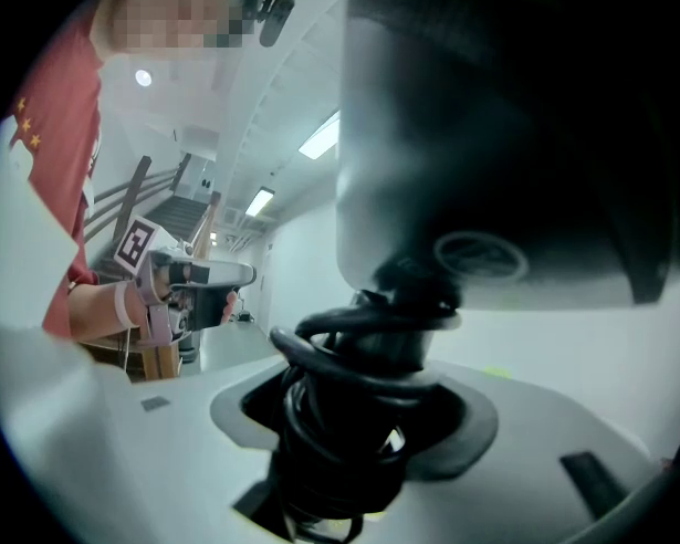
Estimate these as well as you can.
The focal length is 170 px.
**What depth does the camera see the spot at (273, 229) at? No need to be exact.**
327 cm

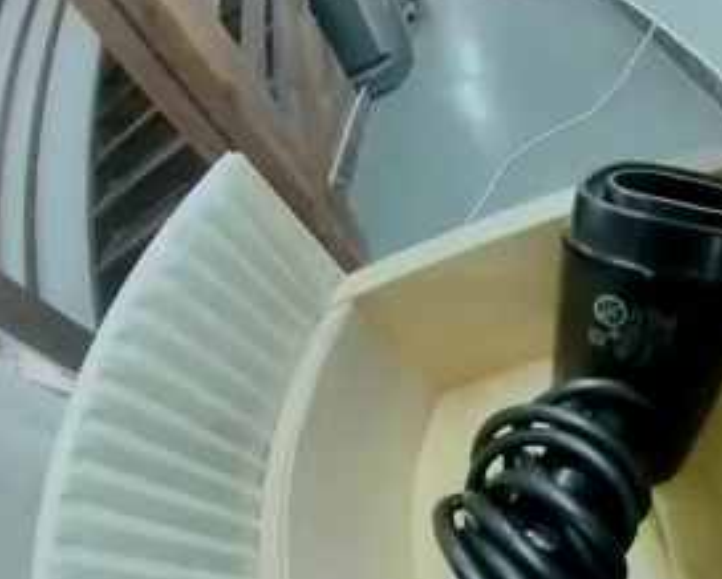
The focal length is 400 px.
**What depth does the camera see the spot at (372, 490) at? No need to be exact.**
20 cm

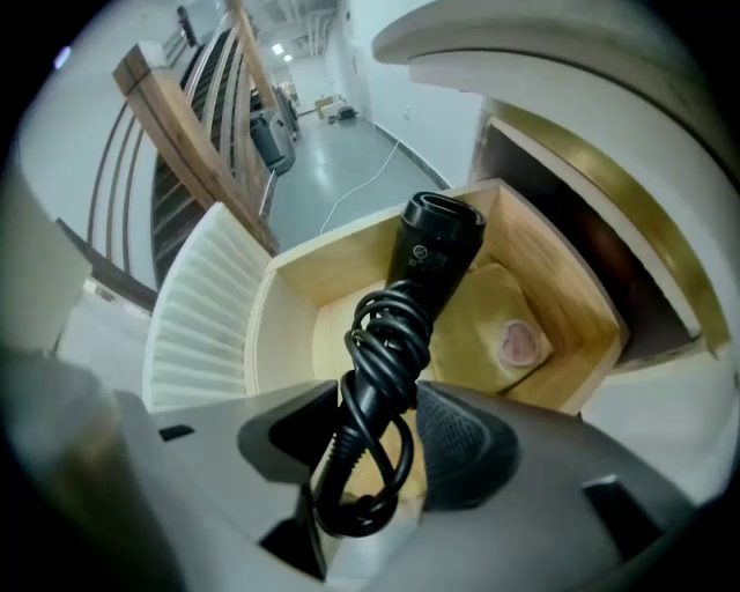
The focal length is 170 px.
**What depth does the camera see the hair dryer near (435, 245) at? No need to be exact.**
11 cm

